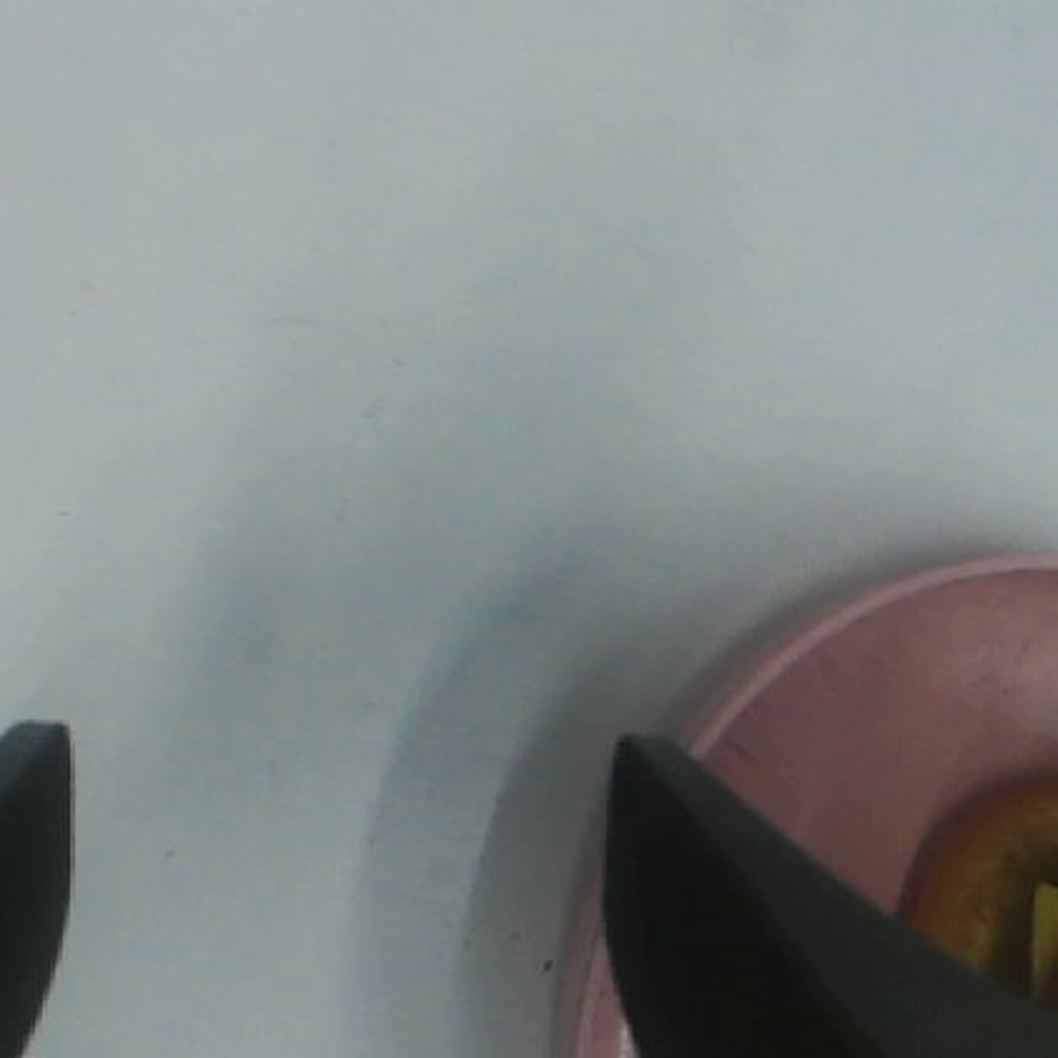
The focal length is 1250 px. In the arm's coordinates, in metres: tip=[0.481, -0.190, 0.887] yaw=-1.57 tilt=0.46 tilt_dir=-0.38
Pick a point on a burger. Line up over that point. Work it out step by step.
Burger: pixel (1039, 873)
Where the gripper would land: (222, 696)
Error right in the image ≈ 0.163 m
Error up in the image ≈ -0.036 m
Image right, in the arm's axes = (cos(yaw), sin(yaw)) = (cos(-1.57), sin(-1.57)) = (0.001, -1.000)
Image up, in the arm's axes = (-sin(yaw), cos(yaw)) = (1.000, 0.001)
Move = error right × image right + error up × image up = 0.163 × (0.001, -1.000) + (-0.036) × (1.000, 0.001) = (-0.036, -0.163) m
Goal = tip + move = (0.481, -0.190) + (-0.036, -0.163) = (0.445, -0.353) m
Distance to move = √((-0.036)² + (-0.163)²) = 0.167 m
Lined up to begin with (within 0.02 m)? 0.167 ≥ 0.02, so no
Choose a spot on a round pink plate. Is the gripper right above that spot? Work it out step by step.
Round pink plate: pixel (833, 768)
Where the gripper would land: (222, 696)
Error right in the image ≈ 0.126 m
Error up in the image ≈ -0.016 m
Image right, in the arm's axes = (cos(yaw), sin(yaw)) = (cos(-1.57), sin(-1.57)) = (0.001, -1.000)
Image up, in the arm's axes = (-sin(yaw), cos(yaw)) = (1.000, 0.001)
Move = error right × image right + error up × image up = 0.126 × (0.001, -1.000) + (-0.016) × (1.000, 0.001) = (-0.016, -0.126) m
Goal = tip + move = (0.481, -0.190) + (-0.016, -0.126) = (0.465, -0.316) m
Distance to move = √((-0.016)² + (-0.126)²) = 0.127 m
Lined up (within 0.02 m)? 0.127 ≥ 0.02, so no
